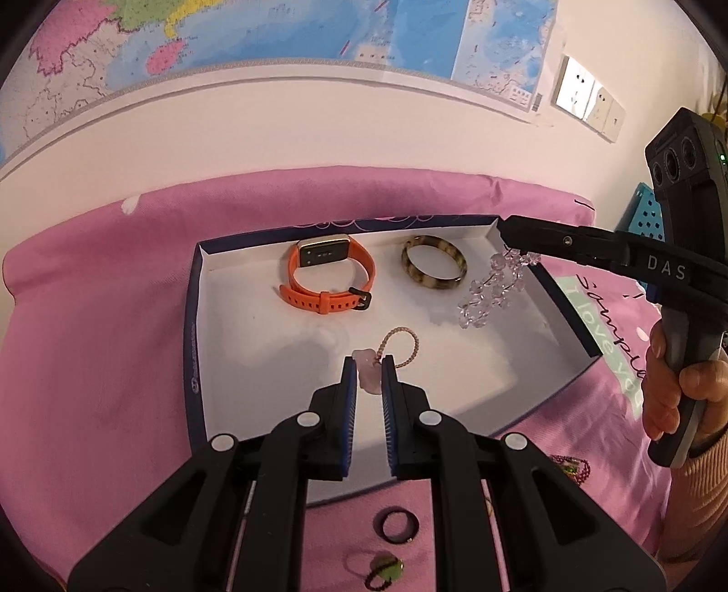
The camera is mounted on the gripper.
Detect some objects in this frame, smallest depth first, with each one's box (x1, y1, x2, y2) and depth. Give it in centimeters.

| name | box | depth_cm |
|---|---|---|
| black ring | [375, 507, 420, 545] | 11.2 |
| orange smartwatch | [279, 235, 375, 315] | 21.2 |
| tortoiseshell bangle | [401, 235, 467, 290] | 22.5 |

